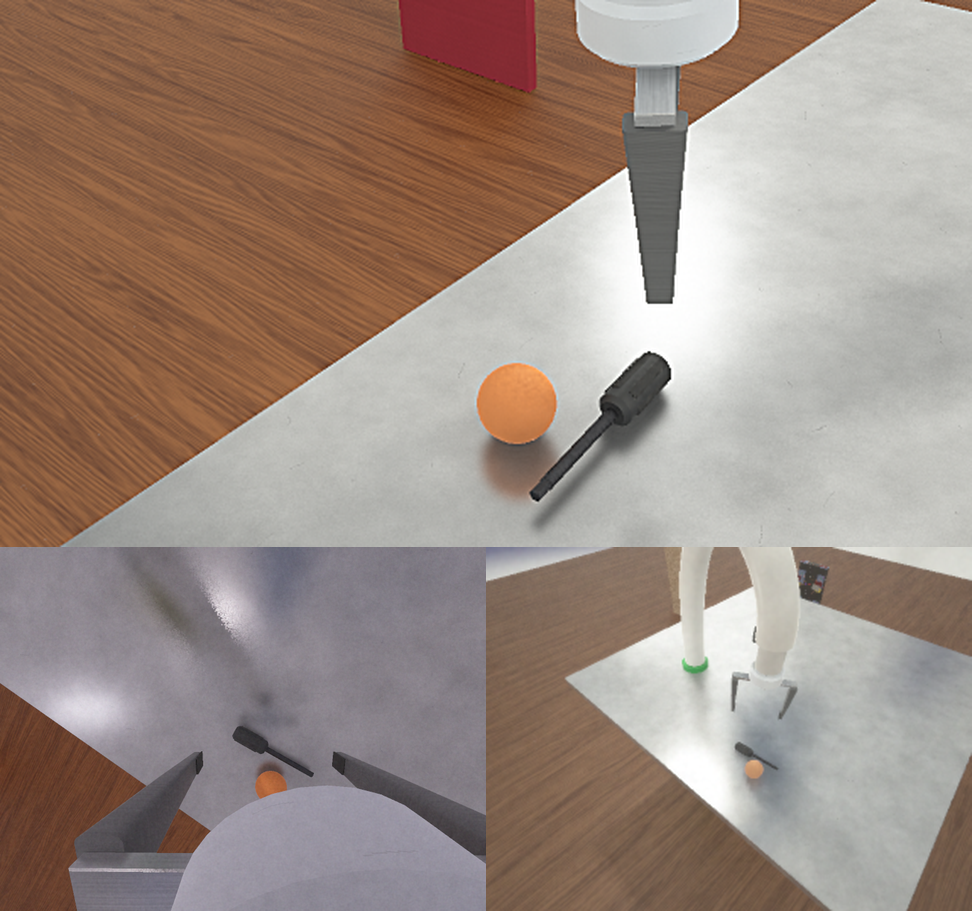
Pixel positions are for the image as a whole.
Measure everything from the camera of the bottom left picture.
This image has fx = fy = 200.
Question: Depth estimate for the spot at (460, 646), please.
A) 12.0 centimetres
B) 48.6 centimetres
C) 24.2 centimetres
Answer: C)

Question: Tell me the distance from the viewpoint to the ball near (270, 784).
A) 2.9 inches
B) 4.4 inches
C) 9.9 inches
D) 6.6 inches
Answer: C)

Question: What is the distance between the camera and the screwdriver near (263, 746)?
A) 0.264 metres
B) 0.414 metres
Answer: A)

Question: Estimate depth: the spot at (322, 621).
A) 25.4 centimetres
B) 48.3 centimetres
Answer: A)

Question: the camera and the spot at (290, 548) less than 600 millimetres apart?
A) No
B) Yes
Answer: B)

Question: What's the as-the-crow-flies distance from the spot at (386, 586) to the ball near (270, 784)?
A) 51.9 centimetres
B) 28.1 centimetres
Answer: B)

